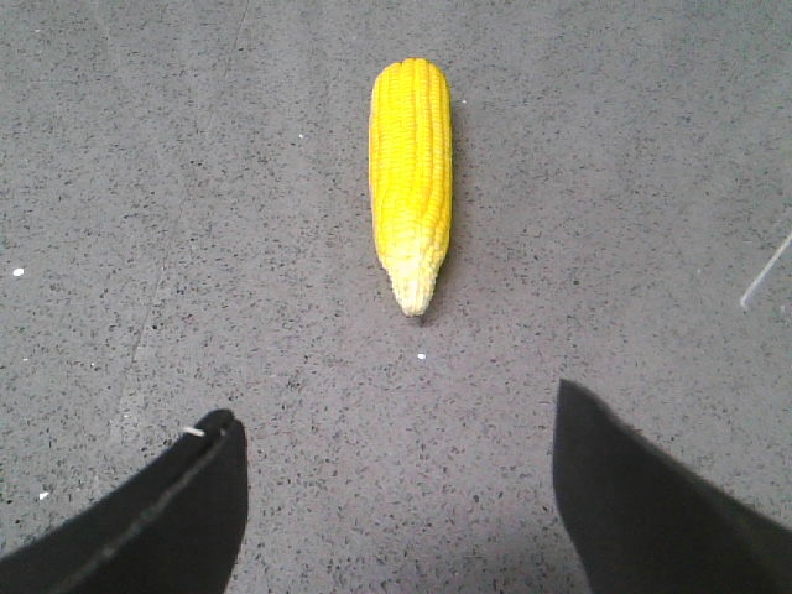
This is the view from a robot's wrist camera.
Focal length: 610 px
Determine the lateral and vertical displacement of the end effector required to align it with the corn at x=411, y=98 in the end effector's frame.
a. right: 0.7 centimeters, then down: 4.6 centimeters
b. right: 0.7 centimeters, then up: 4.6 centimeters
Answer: b
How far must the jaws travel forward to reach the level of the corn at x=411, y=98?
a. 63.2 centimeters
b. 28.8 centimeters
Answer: b
